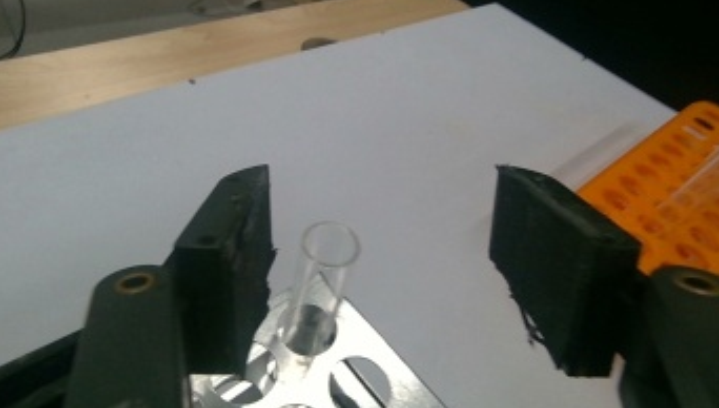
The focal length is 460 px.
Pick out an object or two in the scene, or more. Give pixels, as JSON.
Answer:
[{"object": "clear glass test tube", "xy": [326, 276]}]

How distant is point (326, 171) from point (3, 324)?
18.5 centimetres

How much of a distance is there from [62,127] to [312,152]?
0.506 ft

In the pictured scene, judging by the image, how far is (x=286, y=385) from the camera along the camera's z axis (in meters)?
0.13

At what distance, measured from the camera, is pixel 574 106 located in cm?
42.7

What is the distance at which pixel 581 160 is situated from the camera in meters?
0.37

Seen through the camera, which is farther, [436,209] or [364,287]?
[436,209]

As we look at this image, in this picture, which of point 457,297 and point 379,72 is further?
point 379,72

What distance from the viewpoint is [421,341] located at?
23.1 cm

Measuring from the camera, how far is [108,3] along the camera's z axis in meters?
1.59

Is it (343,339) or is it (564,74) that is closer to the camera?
(343,339)

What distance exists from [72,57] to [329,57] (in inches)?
8.03

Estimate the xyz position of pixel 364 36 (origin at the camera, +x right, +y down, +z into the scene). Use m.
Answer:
(0.004, -0.157, 0.427)

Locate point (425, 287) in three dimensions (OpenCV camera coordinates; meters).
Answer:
(0.036, 0.045, 0.253)

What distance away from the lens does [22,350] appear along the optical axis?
0.18 meters

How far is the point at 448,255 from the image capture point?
0.894 ft

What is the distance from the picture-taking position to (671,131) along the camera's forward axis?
0.33 m

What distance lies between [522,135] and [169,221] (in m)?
0.28
